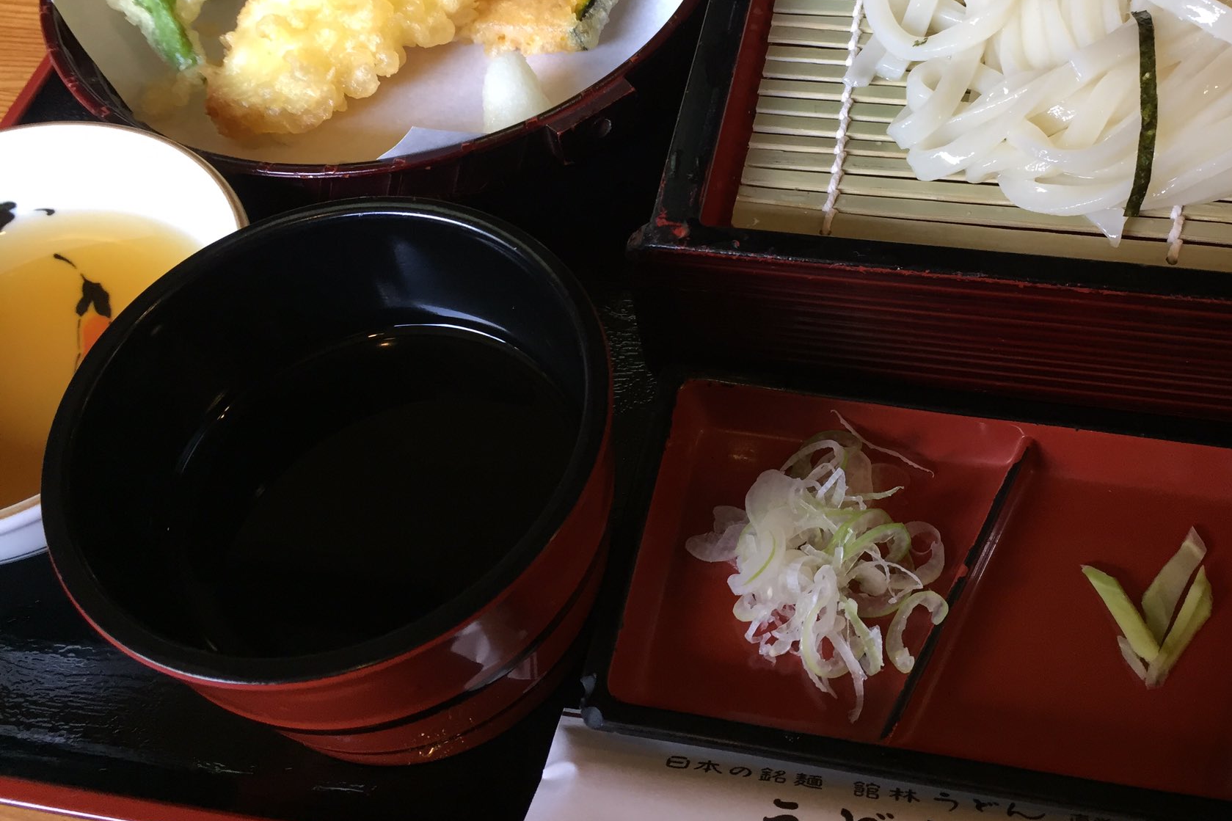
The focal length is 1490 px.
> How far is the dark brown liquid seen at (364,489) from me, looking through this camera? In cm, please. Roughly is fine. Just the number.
30
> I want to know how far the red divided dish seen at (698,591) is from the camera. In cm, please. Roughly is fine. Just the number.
32
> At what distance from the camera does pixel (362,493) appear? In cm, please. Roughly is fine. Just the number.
30
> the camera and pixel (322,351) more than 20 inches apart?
No
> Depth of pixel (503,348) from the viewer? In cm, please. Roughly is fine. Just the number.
31
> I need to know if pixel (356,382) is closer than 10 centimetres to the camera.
No
